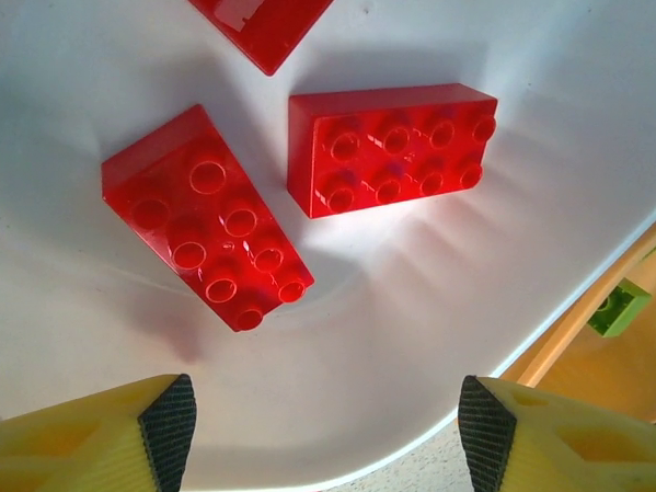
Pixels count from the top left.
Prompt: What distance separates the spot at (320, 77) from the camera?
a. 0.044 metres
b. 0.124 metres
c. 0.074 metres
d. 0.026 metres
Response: b. 0.124 metres

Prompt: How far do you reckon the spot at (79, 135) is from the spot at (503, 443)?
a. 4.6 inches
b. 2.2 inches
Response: a. 4.6 inches

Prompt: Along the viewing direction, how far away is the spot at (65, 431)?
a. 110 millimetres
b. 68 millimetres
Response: b. 68 millimetres

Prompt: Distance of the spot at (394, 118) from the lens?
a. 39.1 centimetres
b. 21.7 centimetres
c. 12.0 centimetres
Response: c. 12.0 centimetres

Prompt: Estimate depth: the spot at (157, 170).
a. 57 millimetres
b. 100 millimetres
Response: b. 100 millimetres

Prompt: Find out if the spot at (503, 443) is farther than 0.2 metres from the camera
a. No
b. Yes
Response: a. No

